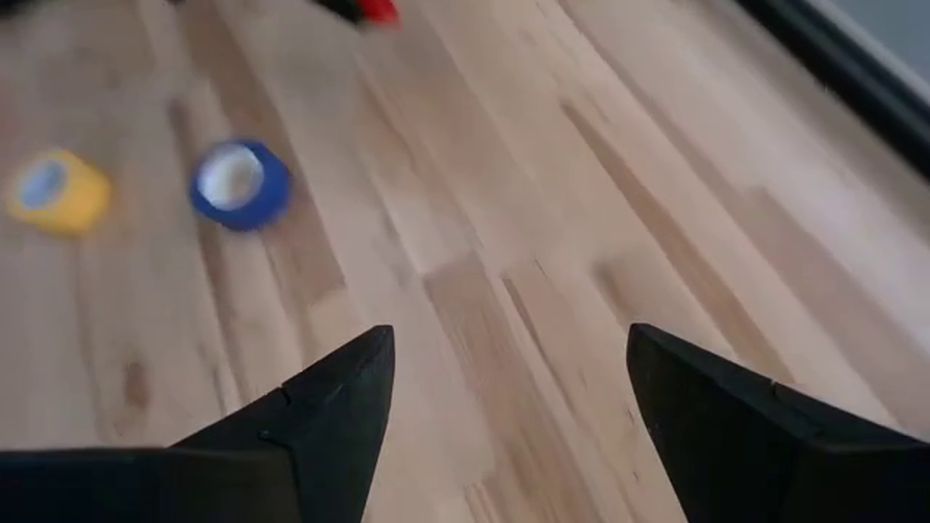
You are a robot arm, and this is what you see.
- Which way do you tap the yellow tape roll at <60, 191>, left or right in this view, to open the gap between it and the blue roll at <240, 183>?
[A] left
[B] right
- A
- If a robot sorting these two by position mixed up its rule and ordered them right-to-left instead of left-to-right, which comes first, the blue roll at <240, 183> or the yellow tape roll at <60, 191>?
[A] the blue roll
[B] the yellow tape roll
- A
